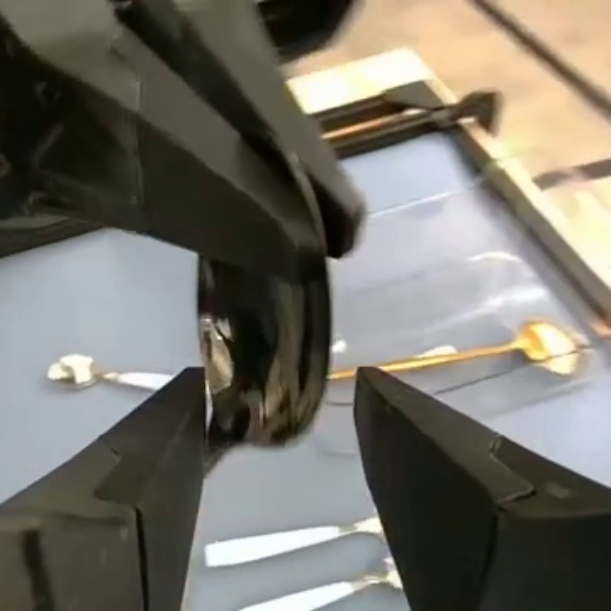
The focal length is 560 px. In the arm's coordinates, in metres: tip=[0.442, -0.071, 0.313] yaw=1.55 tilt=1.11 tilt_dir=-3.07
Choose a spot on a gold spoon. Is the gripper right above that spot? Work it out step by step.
Gold spoon: at (547, 345)
Spot straight below the gripper: (294, 395)
Error right in the image ≈ 0.184 m
Error up in the image ≈ 0.209 m
Image right, in the arm's axes = (cos(yaw), sin(yaw)) = (cos(1.55), sin(1.55)) = (0.021, 1.000)
Image up, in the arm's axes = (-sin(yaw), cos(yaw)) = (-1.000, 0.021)
Move = error right × image right + error up × image up = 0.184 × (0.021, 1.000) + 0.209 × (-1.000, 0.021) = (-0.205, 0.188) m
New position = tip + move = (0.442, -0.071) + (-0.205, 0.188) = (0.237, 0.117) m
Distance to move = √((-0.205)² + 0.188²) = 0.278 m
Lined up (within 0.02 m)? 0.278 ≥ 0.02, so no
